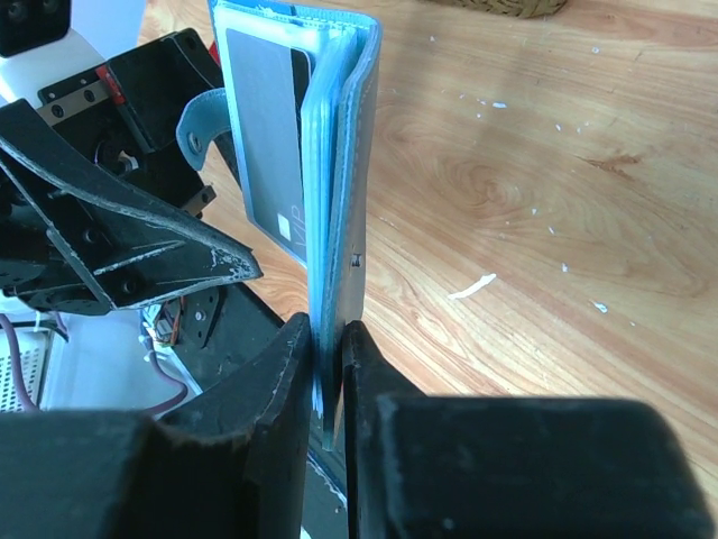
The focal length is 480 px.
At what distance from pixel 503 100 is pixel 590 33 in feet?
0.173

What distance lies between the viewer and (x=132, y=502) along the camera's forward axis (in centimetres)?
3.6

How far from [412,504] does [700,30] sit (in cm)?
26.7

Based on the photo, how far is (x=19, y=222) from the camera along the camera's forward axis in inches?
11.73

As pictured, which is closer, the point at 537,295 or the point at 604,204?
the point at 604,204

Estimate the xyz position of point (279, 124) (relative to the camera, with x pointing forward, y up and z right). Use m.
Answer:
(0.171, 0.052, -0.028)

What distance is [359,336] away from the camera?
124 mm

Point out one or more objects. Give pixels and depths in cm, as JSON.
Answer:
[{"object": "card holder", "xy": [353, 168], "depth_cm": 9.9}]

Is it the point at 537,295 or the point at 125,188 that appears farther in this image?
the point at 537,295

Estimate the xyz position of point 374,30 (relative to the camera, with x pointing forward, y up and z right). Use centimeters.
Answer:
(10.5, 5.3, 0.3)

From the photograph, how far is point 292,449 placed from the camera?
101 millimetres

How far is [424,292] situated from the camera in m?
0.311

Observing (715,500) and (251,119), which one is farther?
(715,500)

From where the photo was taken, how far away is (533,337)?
0.264 metres

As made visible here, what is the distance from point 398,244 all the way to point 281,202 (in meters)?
0.143

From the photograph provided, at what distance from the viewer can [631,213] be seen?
233mm

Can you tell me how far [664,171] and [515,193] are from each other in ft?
0.235

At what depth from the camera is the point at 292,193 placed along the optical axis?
18.4 centimetres
